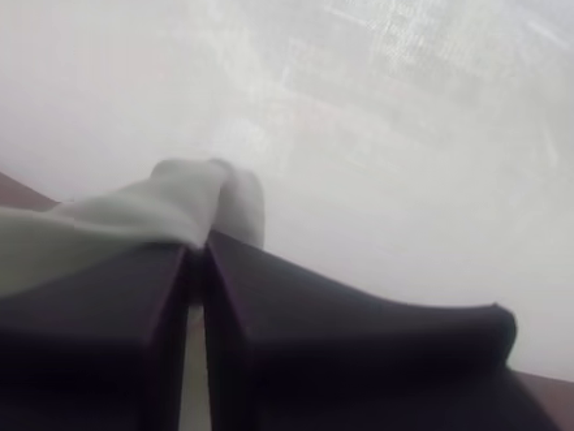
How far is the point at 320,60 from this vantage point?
0.32 meters

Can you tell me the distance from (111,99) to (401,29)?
0.23 meters

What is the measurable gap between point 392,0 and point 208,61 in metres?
0.15

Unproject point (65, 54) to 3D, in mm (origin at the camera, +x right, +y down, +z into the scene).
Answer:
(-184, -132, 324)

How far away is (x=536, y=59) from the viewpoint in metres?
0.28

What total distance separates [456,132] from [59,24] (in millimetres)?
340

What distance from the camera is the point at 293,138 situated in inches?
13.03

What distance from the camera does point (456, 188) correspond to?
0.34m

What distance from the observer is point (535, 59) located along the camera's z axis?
0.29 m

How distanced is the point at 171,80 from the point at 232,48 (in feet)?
0.18

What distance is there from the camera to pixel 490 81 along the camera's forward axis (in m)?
0.30

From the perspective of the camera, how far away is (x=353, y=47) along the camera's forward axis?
0.31 metres

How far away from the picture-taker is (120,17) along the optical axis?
0.31 meters

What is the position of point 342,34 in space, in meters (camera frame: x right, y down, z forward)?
(0.044, -0.127, 0.302)

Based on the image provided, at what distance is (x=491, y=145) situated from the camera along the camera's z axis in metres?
0.33

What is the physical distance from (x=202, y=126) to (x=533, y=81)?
26.1 cm

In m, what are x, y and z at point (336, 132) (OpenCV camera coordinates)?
(0.038, -0.062, 0.335)

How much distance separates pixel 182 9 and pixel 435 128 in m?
0.21
